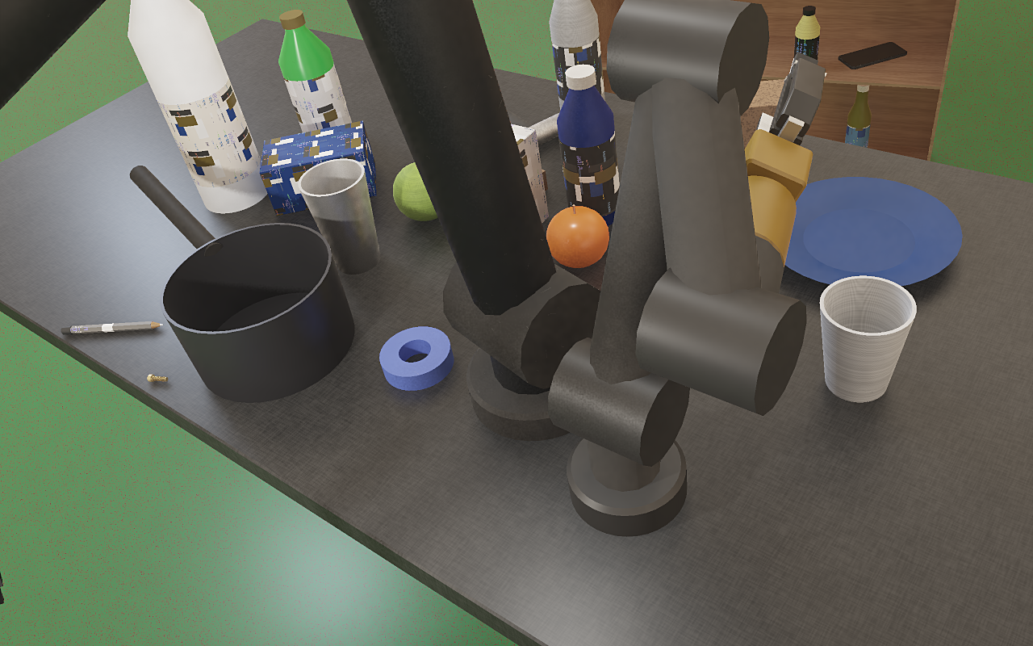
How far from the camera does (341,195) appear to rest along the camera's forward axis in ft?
3.036

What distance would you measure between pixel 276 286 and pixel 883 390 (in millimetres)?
626

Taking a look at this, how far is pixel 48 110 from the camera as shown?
3.583 m

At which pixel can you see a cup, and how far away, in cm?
(859, 353), 71.4 cm

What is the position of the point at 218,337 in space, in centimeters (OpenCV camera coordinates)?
(-27.2, 1.3, 81.1)

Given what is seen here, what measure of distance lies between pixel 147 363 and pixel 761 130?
66.7 centimetres

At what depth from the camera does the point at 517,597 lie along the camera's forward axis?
0.671 metres

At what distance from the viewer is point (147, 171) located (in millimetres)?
1002

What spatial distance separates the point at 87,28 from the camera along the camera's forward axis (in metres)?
4.219

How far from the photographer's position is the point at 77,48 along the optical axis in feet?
13.263

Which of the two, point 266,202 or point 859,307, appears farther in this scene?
point 266,202

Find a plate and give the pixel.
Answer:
(871,232)

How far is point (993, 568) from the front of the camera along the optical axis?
0.632 meters

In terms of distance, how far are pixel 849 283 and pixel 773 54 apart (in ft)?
5.926

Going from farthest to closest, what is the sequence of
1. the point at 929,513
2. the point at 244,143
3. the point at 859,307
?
the point at 244,143
the point at 859,307
the point at 929,513

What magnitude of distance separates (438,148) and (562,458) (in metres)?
0.301

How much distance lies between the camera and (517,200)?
2.114ft

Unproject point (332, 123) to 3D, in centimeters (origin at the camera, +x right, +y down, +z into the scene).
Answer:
(-24.7, -26.8, 119.4)

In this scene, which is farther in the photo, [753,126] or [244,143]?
[244,143]
